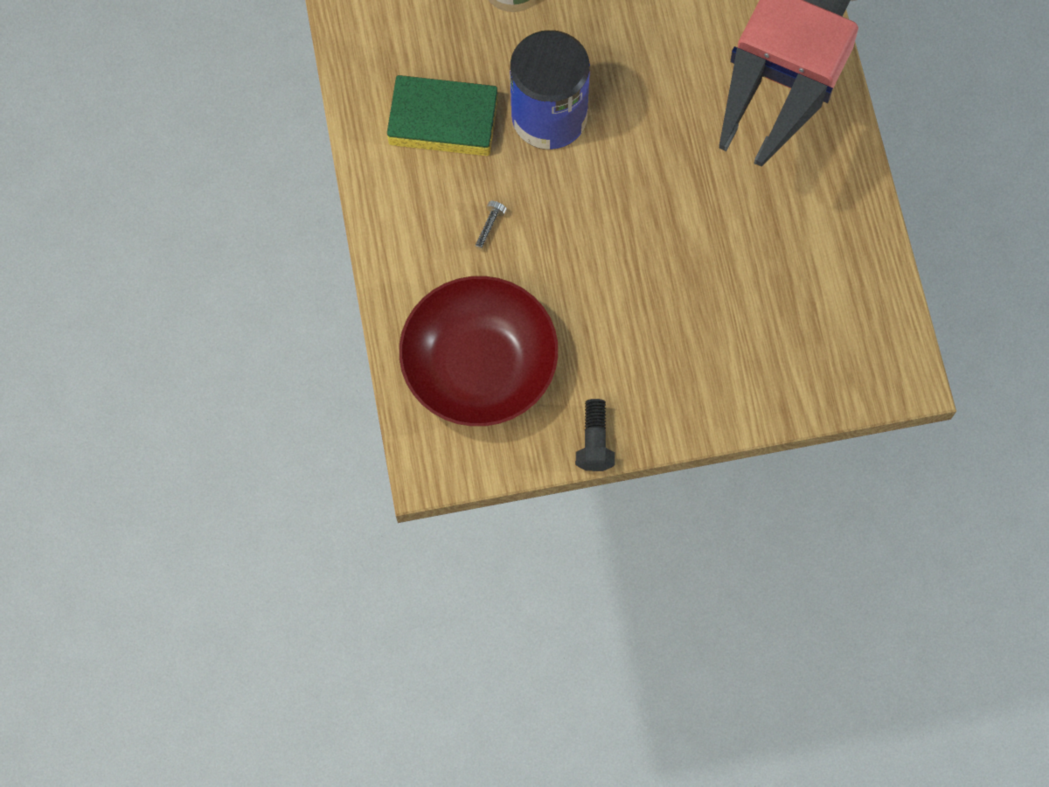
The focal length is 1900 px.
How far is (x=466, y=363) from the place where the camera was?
1.774 m

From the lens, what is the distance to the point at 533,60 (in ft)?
5.750

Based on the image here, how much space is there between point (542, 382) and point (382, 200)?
24.9 cm

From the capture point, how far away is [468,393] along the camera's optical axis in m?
1.765

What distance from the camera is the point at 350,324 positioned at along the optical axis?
2.637 metres

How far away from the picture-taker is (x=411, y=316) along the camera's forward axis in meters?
1.754

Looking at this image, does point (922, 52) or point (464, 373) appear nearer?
point (464, 373)

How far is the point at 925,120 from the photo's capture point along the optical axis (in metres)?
2.726

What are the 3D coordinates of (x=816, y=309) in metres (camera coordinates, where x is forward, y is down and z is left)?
(1.792, -0.079, -0.275)

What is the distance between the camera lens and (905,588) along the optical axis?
8.255 ft

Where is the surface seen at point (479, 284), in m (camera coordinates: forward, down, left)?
(1.770, -0.102, 0.042)

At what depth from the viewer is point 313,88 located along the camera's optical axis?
2750mm

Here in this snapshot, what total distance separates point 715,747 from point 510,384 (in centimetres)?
87.0

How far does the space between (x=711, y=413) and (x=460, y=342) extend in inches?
9.59

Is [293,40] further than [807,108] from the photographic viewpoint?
Yes

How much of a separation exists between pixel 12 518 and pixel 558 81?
117.6cm

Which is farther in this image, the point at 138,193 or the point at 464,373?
the point at 138,193
